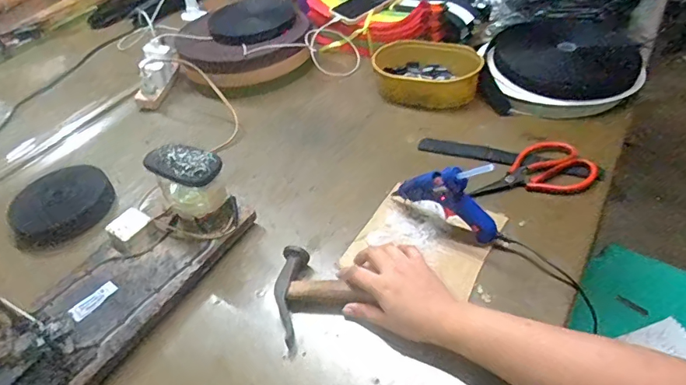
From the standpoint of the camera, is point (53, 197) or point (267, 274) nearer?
point (267, 274)

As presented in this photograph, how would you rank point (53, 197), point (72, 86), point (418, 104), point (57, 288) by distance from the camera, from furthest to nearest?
point (72, 86) > point (418, 104) > point (53, 197) > point (57, 288)

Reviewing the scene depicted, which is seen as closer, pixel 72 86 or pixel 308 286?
pixel 308 286

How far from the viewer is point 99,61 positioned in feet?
3.349

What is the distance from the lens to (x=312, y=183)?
2.281 ft

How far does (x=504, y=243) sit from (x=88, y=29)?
3.817 ft

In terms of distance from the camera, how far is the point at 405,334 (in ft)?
1.594

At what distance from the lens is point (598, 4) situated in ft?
2.722

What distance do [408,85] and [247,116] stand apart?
0.289m

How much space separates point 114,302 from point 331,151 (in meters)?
0.394

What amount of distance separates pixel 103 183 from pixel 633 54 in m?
0.915

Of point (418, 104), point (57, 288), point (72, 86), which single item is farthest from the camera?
point (72, 86)

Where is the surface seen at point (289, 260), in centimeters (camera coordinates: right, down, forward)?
(-6.6, 8.4, 56.0)

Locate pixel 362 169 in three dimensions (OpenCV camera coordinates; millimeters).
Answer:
(30, -34, 718)

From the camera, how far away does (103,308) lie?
1.701 ft

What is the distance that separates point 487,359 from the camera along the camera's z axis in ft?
1.452

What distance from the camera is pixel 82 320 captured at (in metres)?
0.506

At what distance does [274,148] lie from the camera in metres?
0.760

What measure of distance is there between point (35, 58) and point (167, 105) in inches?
18.77

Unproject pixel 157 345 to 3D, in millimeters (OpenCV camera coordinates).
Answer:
(-211, 175, 512)

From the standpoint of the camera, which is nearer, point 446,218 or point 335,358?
point 335,358

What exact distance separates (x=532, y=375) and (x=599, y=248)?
1.845 ft

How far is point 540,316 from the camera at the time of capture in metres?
0.512
